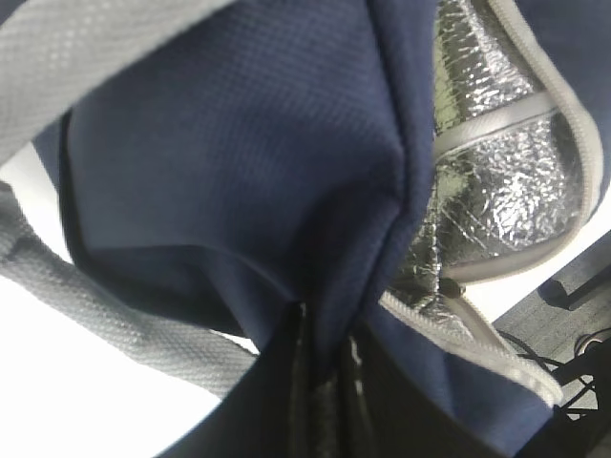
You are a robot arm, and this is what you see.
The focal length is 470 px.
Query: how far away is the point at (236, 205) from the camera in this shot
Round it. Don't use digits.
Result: eleven centimetres
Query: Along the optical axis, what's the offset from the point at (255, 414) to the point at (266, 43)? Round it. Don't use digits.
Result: two centimetres
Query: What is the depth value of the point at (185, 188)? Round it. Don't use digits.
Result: eleven centimetres
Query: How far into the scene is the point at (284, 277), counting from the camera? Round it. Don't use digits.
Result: twelve centimetres
